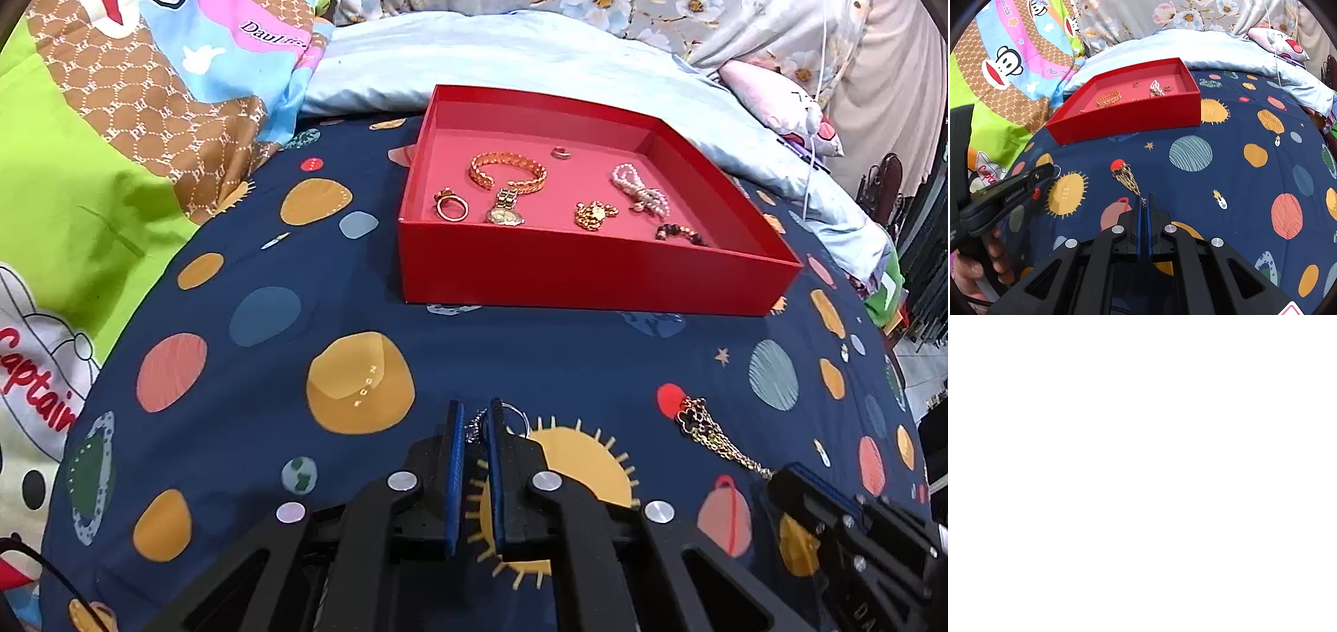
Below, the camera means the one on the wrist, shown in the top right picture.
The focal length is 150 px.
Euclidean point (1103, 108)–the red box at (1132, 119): 3.9 cm
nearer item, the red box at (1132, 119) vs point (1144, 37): the red box at (1132, 119)
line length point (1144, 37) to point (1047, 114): 94.8 cm
